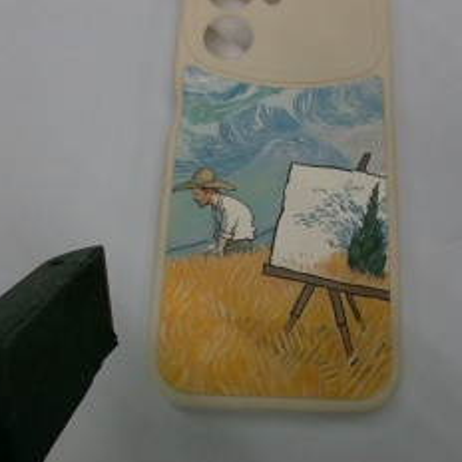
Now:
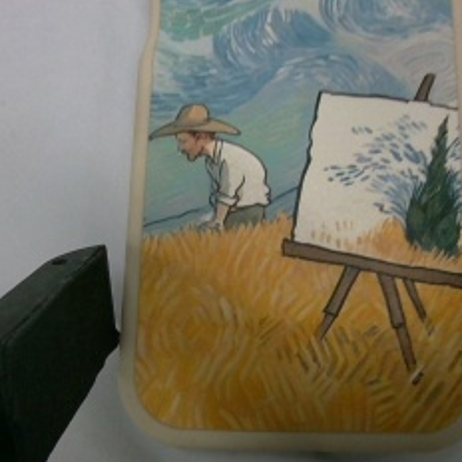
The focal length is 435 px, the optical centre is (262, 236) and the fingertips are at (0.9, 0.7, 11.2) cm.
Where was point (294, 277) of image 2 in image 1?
[270, 289]
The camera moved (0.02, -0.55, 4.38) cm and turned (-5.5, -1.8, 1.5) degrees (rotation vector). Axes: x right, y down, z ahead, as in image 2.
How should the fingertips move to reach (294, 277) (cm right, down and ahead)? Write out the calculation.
Match in image 1: (270, 289)
Lens distortion: small
Corrected for the turn = (270, 289) rotated by (5.5, 1.8, -1.5) degrees = (284, 247)
Disparity in y = 247 - 277 = -30 px
Pixels from centre = 247 - 236 = 11 px
Depth = (focal length * move down - pixels from centre * move ahead) / disparity = (435 * (-0.55) - 11 * 4.38) / (-30) = (-239.25 - 48.18) / (-30) = -287.43 / (-30) = 9.6 cm
Right of the camera = (x - centre x) * depth / focal length = (294 - 262) * 9.6 / 435 = 0.7 cm
Down from the camera = (y - centre y) * depth / focal length = (277 - 236) * 9.6 / 435 = 0.9 cm
From the fingertips = (right, down, depth) - fingertips = (0.7, 0.9, 9.6) - (0.9, 0.7, 11.2) = (-0.2, 0.2, -1.6) cm
Would the fingertips close on that exact spot? yes
